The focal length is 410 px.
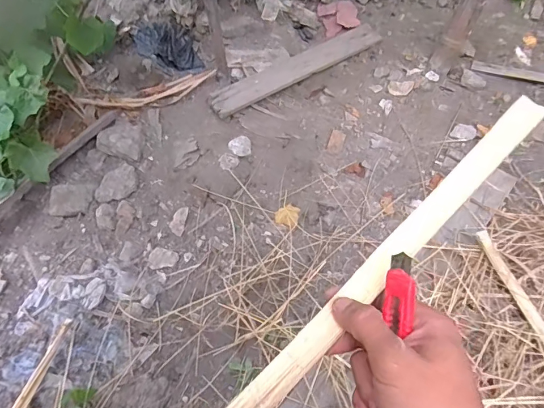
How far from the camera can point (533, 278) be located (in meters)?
0.824

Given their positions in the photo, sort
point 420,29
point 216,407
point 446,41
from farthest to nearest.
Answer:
point 420,29 > point 446,41 > point 216,407

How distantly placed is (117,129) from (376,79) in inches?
29.99

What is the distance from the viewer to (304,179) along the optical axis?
1.053 meters

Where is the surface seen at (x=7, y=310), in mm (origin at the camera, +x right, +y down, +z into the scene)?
(-599, 240, 918)

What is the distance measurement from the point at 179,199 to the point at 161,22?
633 mm

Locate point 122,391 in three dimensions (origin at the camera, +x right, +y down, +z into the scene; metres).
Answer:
(-0.289, 0.363, 0.785)

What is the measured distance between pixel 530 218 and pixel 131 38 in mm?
1233

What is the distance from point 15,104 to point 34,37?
0.156 m

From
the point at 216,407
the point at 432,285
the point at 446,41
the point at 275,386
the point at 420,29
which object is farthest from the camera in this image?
the point at 420,29

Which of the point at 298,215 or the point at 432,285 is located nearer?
the point at 432,285

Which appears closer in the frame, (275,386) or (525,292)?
(275,386)

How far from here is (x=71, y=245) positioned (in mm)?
1010

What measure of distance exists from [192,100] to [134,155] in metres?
0.251

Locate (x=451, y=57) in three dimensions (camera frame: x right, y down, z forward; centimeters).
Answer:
(52.6, -42.8, 118.7)

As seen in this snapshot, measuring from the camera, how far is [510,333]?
76.8 centimetres

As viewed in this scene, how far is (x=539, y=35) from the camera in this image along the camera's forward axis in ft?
4.113

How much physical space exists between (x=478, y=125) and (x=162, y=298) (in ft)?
3.059

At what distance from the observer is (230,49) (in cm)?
125.1

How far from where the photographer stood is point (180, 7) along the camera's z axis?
1275mm

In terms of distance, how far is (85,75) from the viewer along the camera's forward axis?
121.7 centimetres

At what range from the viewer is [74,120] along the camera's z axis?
3.737ft

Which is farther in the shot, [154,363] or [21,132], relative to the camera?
[21,132]
